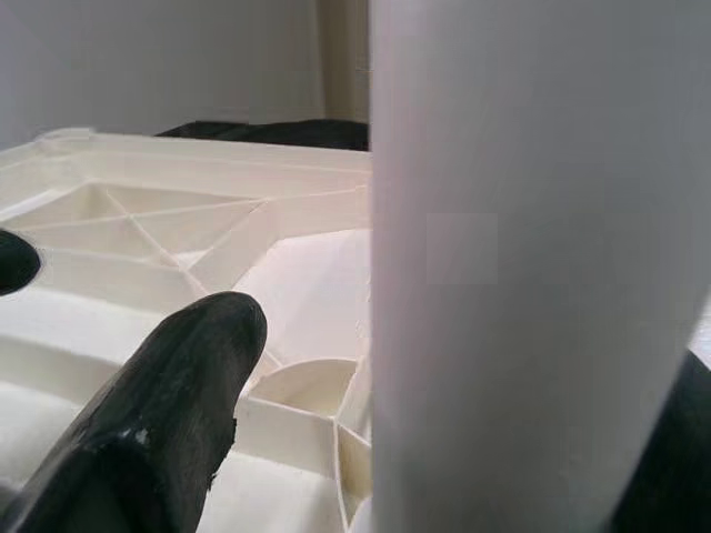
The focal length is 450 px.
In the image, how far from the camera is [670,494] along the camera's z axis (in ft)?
0.186

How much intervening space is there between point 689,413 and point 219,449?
6.5 cm

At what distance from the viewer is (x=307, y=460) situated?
0.140 metres

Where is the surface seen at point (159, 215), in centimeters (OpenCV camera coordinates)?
(-13.6, -3.0, 31.0)

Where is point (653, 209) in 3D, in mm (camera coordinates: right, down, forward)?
(28, -5, 41)

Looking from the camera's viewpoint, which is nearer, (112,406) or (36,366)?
(112,406)

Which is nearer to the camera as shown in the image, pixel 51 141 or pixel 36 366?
pixel 36 366

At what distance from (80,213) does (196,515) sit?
33.2 cm

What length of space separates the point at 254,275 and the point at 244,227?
0.057 m

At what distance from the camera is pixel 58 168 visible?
0.409m

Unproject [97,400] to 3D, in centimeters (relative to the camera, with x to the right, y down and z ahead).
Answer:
(-3.6, 2.0, 6.2)

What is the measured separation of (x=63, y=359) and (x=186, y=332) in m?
0.137

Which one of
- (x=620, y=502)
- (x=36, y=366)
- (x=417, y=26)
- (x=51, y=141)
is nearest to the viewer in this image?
(x=417, y=26)

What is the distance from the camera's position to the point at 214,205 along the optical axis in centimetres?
32.1

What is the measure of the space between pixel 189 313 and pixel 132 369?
1.6 cm

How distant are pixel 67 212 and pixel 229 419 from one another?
0.325m

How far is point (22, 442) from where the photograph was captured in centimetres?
16.2

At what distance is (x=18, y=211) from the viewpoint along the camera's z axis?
0.326 meters

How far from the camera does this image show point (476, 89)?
39 millimetres

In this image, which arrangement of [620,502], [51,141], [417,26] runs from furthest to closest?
[51,141] → [620,502] → [417,26]

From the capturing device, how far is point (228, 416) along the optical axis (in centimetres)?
7.1

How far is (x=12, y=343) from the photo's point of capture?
176 mm

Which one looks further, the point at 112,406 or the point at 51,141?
the point at 51,141
